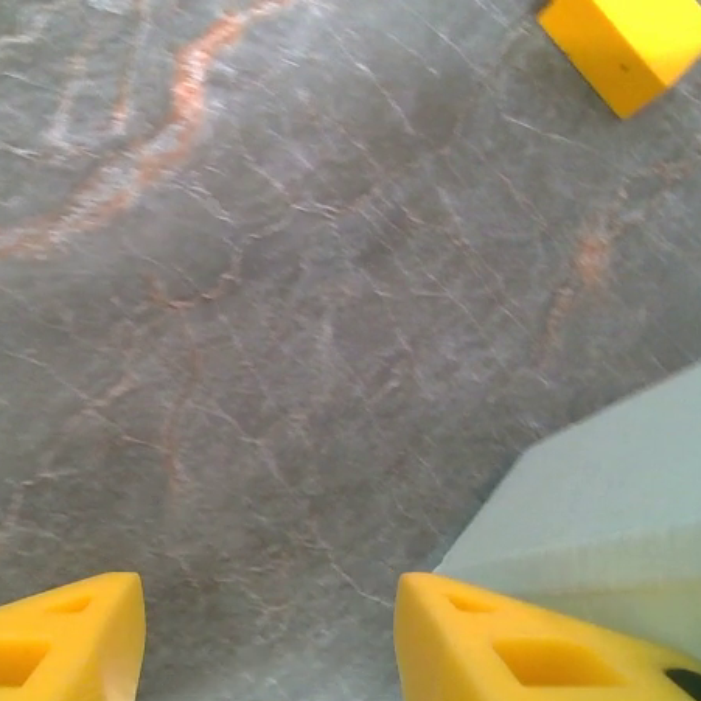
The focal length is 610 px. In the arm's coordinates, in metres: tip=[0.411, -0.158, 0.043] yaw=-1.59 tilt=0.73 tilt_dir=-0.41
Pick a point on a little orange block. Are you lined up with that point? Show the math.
Little orange block: at (633, 47)
Where the gripper would land if it went straight down: (223, 579)
Error right in the picture ~ 0.106 m
Error up in the picture ~ 0.132 m
Picture right, in the arm's axes = (cos(yaw), sin(yaw)) = (cos(-1.59), sin(-1.59)) = (-0.019, -1.000)
Picture up, in the arm's axes = (-sin(yaw), cos(yaw)) = (1.000, -0.019)
Move = error right * picture right + error up * picture up = 0.106 * (-0.019, -1.000) + 0.132 * (1.000, -0.019) = (0.130, -0.109) m
Target = tip + move = (0.411, -0.158) + (0.130, -0.109) = (0.541, -0.267) m
Distance to move = sqrt(0.130**2 + (-0.109)**2) = 0.170 m
Lined up (within 0.02 m)? 0.170 >= 0.02, so no
